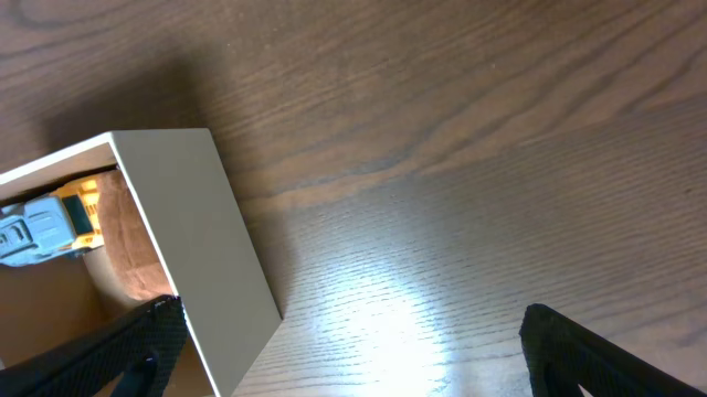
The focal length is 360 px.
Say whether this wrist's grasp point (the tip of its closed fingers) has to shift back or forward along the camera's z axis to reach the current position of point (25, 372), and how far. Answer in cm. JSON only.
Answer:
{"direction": "back", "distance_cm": 3.6}

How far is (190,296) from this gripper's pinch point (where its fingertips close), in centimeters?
16.8

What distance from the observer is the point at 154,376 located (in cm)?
8.3

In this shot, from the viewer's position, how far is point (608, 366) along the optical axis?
2.63 inches

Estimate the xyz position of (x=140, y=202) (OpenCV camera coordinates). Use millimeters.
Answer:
(-123, 3, 209)

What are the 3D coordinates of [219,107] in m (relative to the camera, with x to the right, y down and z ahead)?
(-0.110, -0.075, 0.300)

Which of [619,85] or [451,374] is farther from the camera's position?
[451,374]

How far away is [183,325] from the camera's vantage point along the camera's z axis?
9.9 cm

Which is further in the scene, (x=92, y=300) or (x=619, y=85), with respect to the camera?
(x=92, y=300)

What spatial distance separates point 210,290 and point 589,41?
310 mm

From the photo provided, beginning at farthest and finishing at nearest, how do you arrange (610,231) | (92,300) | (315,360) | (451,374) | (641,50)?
(92,300)
(315,360)
(451,374)
(610,231)
(641,50)

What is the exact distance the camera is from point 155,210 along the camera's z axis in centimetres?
21.9

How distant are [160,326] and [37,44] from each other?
0.372m

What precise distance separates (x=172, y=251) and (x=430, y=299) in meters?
0.199

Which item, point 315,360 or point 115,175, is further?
point 315,360

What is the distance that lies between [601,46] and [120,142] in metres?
0.314

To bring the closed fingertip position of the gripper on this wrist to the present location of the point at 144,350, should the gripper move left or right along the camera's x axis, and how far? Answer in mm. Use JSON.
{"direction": "left", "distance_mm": 45}

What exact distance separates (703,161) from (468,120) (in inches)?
6.19

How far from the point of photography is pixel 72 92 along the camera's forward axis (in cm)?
32.2

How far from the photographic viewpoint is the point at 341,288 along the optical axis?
0.310 meters

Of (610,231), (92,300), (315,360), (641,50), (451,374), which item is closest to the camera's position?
(641,50)

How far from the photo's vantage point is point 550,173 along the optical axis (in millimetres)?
262

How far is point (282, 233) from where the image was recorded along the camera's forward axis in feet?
1.020

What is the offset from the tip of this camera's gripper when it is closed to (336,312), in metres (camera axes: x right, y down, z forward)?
(-0.012, 0.067, 0.221)

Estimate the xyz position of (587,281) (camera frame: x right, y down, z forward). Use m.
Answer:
(0.181, 0.065, 0.271)

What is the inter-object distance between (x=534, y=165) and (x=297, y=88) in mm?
189

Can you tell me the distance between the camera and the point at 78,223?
0.267m
